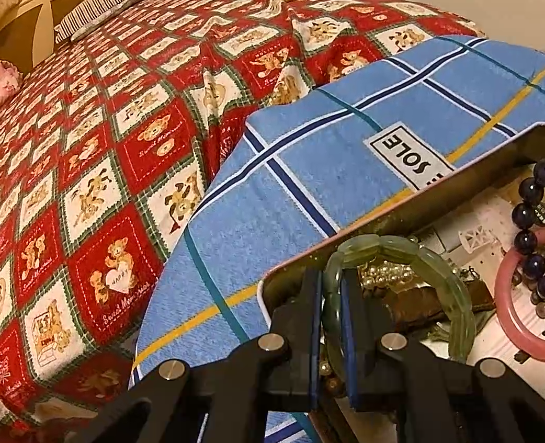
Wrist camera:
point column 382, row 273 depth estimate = 132 mm
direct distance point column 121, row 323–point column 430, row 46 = 383 mm
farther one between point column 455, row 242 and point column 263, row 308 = point column 455, row 242
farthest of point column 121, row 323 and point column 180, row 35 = point column 180, row 35
